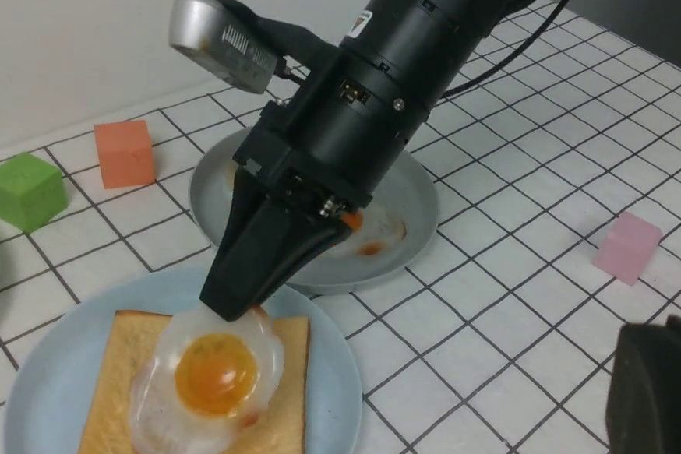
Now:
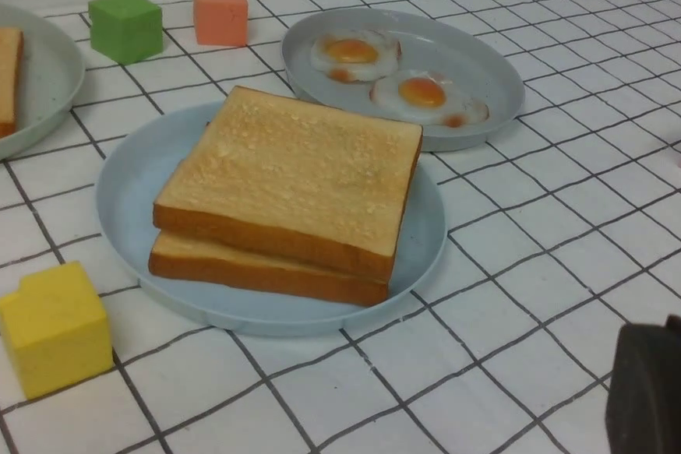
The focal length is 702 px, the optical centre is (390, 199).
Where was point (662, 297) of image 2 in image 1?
[578, 439]
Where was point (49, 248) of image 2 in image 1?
out of view
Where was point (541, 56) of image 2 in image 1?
[458, 141]
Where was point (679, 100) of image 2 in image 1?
[594, 177]
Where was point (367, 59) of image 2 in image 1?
hidden
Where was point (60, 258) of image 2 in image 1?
out of view
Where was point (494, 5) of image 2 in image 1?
hidden
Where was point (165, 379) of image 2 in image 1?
out of view
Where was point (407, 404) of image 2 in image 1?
out of view
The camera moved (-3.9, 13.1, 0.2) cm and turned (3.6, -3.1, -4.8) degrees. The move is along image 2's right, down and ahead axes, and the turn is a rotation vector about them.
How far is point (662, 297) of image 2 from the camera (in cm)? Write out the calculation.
Same point in image 1: (578, 439)
Lens distortion: small
Corrected for the turn = (578, 439) rotated by (-3.6, 3.1, 4.8) degrees = (601, 511)
Parallax in y = 511 - 297 = 214 px
Pixels from centre = 511 - 199 = 312 px
Depth = (focal length * move down - pixels from centre * move ahead) / parallax = (702 * 13.1 - 312 * 0.2) / 214 = (9196.2 - 62.4) / 214 = 9133.8 / 214 = 42.7 cm
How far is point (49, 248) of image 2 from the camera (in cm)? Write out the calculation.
Same point in image 1: out of view, so can't triangulate
Estimated depth ~ 35.3 cm
